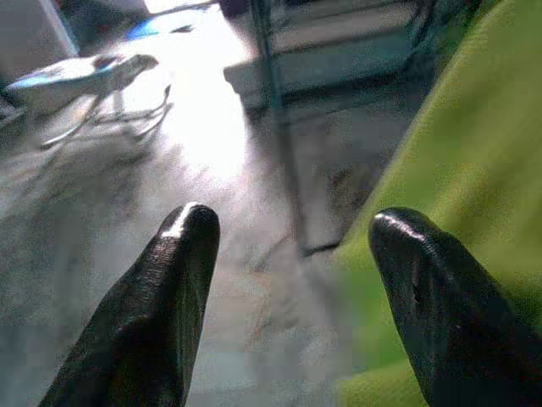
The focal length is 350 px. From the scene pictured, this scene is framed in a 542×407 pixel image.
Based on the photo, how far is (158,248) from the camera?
72 mm

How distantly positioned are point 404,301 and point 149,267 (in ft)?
0.194

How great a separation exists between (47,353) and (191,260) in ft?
3.262

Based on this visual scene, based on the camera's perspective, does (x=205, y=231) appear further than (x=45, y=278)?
No

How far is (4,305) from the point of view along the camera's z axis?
3.022 feet

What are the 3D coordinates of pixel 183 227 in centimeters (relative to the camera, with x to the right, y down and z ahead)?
(-2.2, 0.6, 8.2)

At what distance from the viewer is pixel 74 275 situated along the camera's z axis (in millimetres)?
952

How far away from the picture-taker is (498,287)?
6.3cm

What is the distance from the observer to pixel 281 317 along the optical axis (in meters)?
0.810

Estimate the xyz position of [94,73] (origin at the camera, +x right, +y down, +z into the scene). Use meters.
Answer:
(-0.604, -0.434, 1.140)

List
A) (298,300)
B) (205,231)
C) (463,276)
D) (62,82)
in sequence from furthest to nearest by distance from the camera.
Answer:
1. (62,82)
2. (298,300)
3. (205,231)
4. (463,276)

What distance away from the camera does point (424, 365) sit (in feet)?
0.237

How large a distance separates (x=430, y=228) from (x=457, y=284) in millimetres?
18

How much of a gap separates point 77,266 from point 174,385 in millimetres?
1068

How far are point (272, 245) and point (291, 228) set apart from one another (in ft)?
0.246

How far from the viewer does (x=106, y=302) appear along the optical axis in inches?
2.43

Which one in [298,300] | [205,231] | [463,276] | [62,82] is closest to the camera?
[463,276]

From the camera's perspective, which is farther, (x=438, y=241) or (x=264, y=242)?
(x=264, y=242)

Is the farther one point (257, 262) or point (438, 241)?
point (257, 262)

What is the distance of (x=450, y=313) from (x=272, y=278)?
830 mm

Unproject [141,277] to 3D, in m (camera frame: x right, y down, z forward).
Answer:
(-0.025, 0.014, 0.065)

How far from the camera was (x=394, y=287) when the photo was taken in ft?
0.296

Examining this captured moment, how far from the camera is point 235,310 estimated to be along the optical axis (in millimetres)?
834
